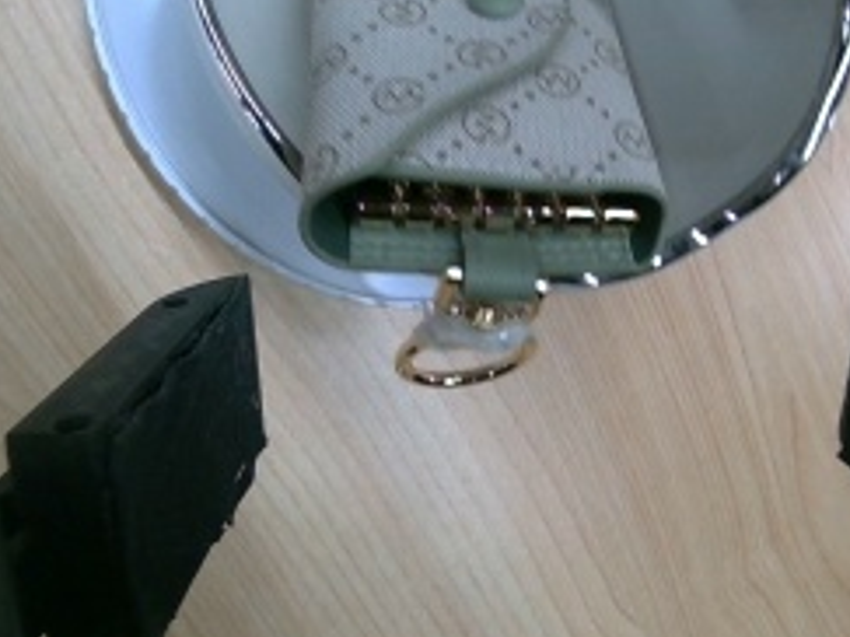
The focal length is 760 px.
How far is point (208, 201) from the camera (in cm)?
18.5
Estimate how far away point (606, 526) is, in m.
0.253
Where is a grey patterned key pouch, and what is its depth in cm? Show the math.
Location: (484, 176)
Endpoints: (311, 95), (643, 116)
Size in the image = sqrt((643 - 311)^2 + (116 - 95)^2) = 333 px
Actual size ≈ 5.8 cm
Distance = focal length * actual size / size in the image = 760 * 5.8 / 333 = 13.2 cm
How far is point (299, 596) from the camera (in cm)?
21.3
